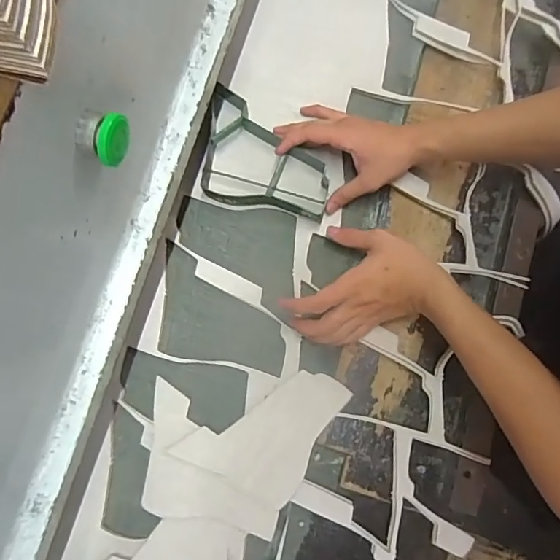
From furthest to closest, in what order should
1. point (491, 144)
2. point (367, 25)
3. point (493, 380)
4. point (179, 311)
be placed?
point (367, 25) > point (179, 311) > point (491, 144) > point (493, 380)

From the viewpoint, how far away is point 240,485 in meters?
0.48

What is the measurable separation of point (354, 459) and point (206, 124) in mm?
409

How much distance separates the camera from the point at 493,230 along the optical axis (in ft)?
1.81

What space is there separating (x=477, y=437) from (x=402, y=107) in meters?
0.39

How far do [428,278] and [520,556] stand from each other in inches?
56.48

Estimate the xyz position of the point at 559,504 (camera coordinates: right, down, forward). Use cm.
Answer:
(20.9, 16.8, 34.6)

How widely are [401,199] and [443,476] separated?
31.8cm

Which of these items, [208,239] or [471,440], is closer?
[471,440]

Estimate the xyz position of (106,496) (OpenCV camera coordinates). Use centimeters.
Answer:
(-19.1, 23.8, 51.0)

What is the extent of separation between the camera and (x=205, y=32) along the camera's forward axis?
1.601 feet

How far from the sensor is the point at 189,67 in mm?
483

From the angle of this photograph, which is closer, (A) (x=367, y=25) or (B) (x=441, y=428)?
(B) (x=441, y=428)

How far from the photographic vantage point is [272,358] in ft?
1.72

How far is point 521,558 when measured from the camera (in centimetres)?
144.5

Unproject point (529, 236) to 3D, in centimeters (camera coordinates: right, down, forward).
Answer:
(27.4, -4.8, 50.8)

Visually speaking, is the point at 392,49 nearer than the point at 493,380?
No

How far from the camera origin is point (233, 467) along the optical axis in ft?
1.59

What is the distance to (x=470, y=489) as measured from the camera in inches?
18.68

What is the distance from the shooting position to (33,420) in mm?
583

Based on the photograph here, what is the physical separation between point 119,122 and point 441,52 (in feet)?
1.46

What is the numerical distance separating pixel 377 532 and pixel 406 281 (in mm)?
283

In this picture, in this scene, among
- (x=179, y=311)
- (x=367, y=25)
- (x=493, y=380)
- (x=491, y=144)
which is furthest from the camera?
(x=367, y=25)
